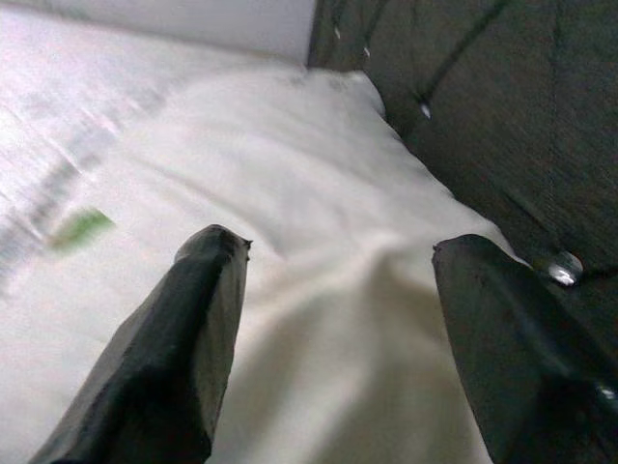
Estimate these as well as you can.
1. Work out how far the spot at pixel (65, 116) is from the camera's viewpoint.
62.6cm
2. Camera distance of the spot at pixel (228, 173)?
23.4cm
3. Of the spot at pixel (141, 314) and the spot at pixel (361, 204), which has the smaller depth?
The spot at pixel (141, 314)
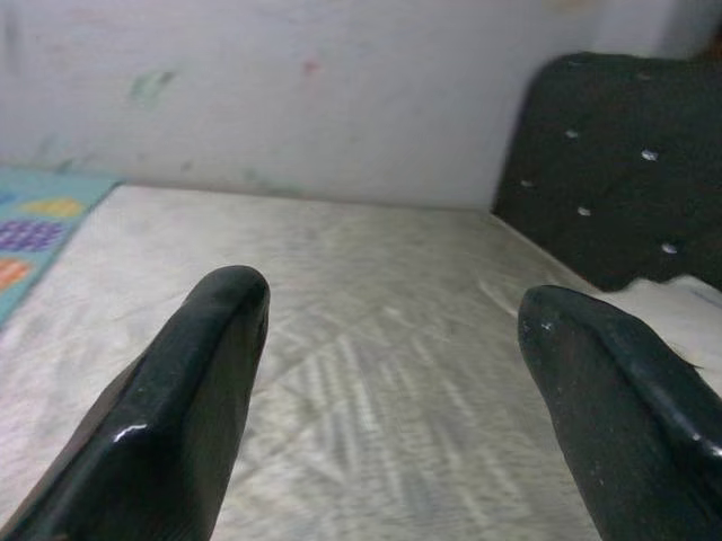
4. Work out how far the spot at pixel (596, 351) is from the camera's viewpoint.
7.3cm
5. Camera distance of the spot at pixel (535, 266)?
121.5cm
6. Of the spot at pixel (618, 348) and the spot at pixel (299, 290), which has the smaller depth?
The spot at pixel (618, 348)
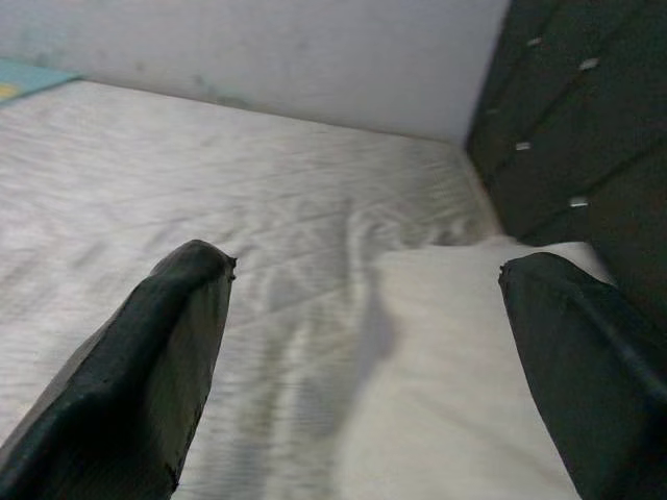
7. Work out how far the spot at pixel (450, 403) is from the camera's viewpoint.
32.9cm
8. Camera distance of the spot at pixel (262, 241)?
72.5cm
9. Of the spot at pixel (305, 258) and the spot at pixel (597, 355), which has the smaller depth?
The spot at pixel (597, 355)
